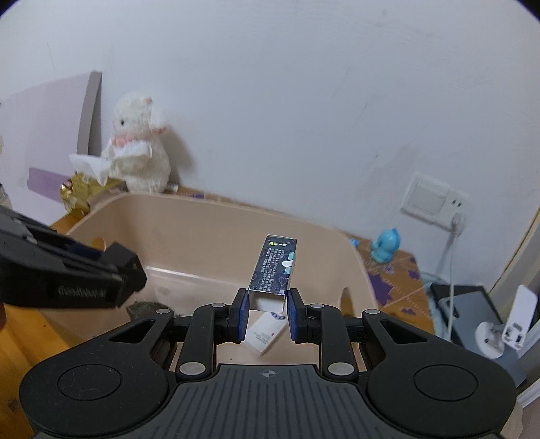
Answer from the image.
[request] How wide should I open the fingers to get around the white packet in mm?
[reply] 33 mm.
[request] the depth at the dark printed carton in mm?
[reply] 155 mm.
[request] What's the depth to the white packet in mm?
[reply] 278 mm.
